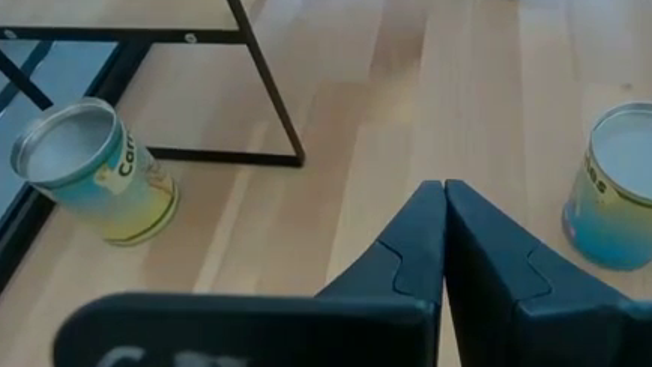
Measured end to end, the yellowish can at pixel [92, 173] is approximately 11 cm.
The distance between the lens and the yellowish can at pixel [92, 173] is 31 cm.
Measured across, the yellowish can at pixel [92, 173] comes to 6 cm.
